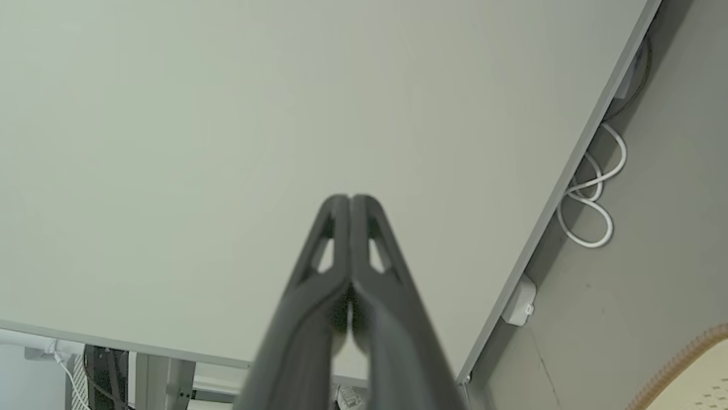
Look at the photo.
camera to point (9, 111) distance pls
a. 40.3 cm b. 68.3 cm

b. 68.3 cm

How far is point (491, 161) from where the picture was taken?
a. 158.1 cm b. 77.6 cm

b. 77.6 cm

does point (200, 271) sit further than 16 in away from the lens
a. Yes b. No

a. Yes

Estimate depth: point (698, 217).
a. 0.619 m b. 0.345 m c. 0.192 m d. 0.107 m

a. 0.619 m

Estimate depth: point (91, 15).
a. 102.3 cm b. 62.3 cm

b. 62.3 cm

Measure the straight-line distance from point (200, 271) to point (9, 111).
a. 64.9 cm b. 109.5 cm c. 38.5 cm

c. 38.5 cm

